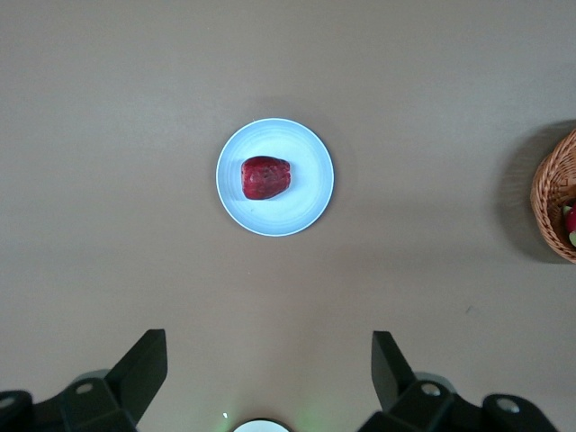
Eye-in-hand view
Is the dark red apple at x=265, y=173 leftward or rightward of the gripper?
Left

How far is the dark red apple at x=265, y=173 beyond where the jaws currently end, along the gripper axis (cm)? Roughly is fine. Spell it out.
Thirty-nine centimetres

